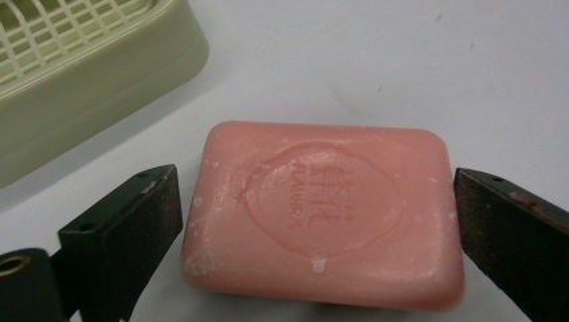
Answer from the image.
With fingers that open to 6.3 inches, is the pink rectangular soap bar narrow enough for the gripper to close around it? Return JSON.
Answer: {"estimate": true}
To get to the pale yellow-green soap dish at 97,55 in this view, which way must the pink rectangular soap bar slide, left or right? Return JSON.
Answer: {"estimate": "left"}
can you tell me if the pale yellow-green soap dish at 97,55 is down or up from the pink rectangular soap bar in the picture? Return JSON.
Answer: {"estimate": "up"}
